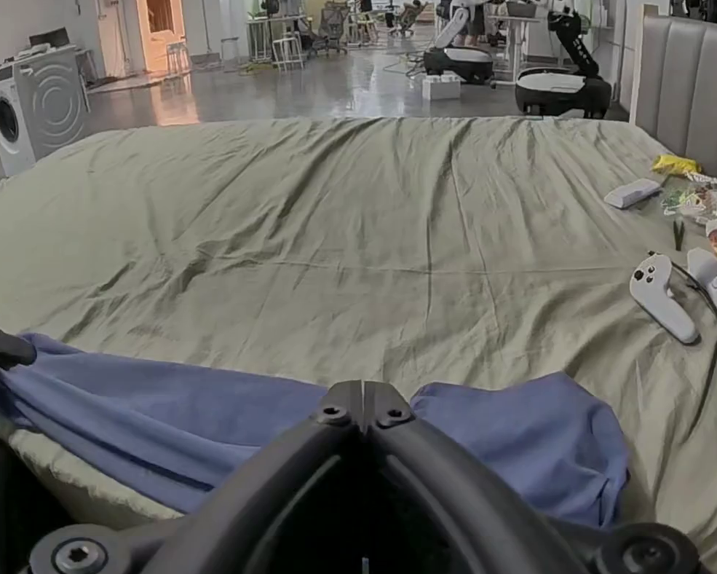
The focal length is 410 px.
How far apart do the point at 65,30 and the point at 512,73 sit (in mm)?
7415

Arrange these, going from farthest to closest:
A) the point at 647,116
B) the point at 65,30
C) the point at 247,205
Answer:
1. the point at 65,30
2. the point at 647,116
3. the point at 247,205

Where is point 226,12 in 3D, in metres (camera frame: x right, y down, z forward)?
(-2.313, -4.559, 5.684)

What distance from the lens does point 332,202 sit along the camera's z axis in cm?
71.7

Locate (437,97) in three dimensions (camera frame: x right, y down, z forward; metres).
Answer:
(0.695, -1.622, 3.260)

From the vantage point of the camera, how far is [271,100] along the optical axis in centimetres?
379.9

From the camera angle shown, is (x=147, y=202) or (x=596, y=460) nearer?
(x=596, y=460)

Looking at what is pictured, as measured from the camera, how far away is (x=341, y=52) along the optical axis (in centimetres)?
583.2

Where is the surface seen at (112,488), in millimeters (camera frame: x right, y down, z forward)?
(-220, 194, 312)

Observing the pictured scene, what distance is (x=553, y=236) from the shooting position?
593mm

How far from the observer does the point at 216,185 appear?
0.804 m

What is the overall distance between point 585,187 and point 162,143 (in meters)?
1.136

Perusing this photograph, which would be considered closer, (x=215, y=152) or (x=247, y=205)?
(x=247, y=205)

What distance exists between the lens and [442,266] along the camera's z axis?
55.3 centimetres

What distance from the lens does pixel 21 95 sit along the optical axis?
1.849m

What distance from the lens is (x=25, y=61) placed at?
179.1 centimetres

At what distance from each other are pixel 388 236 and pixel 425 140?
18.07 inches

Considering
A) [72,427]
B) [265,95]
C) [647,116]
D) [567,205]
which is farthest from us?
[265,95]

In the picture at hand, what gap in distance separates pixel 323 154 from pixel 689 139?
89.9 centimetres

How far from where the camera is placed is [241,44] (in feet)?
20.232

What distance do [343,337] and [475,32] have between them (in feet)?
13.670

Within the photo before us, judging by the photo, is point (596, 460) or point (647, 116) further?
point (647, 116)

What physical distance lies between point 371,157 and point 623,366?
679 mm
